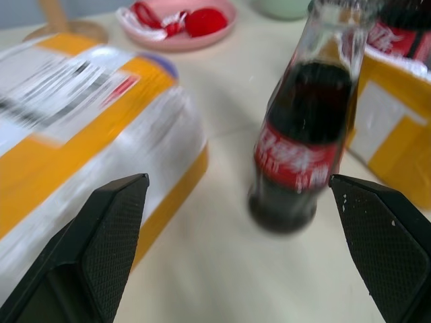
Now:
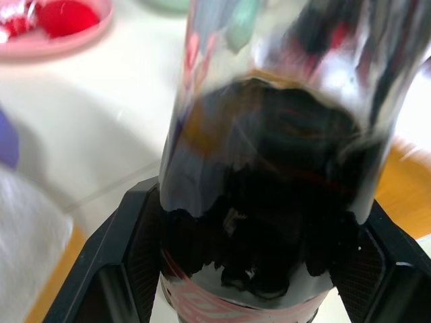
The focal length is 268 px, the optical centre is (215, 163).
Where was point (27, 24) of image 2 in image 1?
[178, 28]
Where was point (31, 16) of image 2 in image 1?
[182, 22]
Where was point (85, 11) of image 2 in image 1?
[219, 16]
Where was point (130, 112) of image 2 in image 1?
[243, 90]
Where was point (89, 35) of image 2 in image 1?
[219, 34]
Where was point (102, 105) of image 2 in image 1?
[223, 83]
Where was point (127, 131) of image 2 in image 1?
[239, 102]
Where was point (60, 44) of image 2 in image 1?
[198, 41]
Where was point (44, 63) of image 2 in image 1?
[186, 54]
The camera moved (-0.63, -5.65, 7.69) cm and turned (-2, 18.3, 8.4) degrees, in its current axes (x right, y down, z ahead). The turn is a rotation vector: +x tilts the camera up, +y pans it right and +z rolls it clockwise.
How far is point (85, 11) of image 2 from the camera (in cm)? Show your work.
Same point in image 1: (219, 16)
Lens distortion: too large to triangulate
Depth ≈ 32.2 cm
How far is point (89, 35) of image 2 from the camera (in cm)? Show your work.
Same point in image 1: (219, 34)
Lens distortion: small
Without the rotation = (219, 34) rotated by (2, -18.3, -8.4) degrees = (109, 21)
Parallax in x = 109 - 89 = 20 px
Pixels from centre = 109 - 215 = -106 px
Depth = (focal length * move right - pixels from centre * move ahead) / parallax = (268 * (-0.63) - (-106) * 7.69) / 20 = (-168.84 - (-815.14)) / 20 = 646.3 / 20 = 32.3 cm
